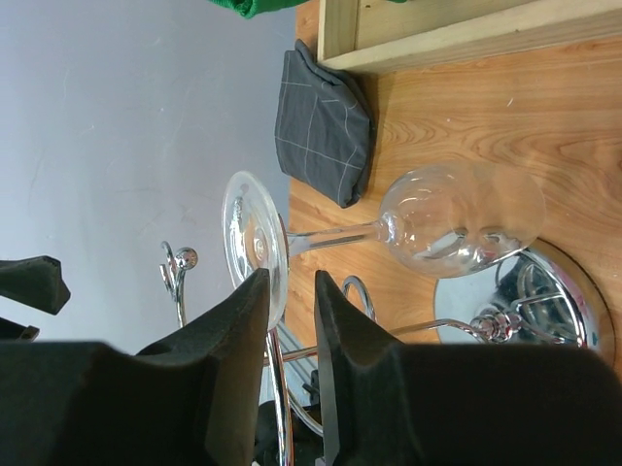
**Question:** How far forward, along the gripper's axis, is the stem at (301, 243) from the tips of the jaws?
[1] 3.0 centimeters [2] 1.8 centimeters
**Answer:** [1] 3.0 centimeters

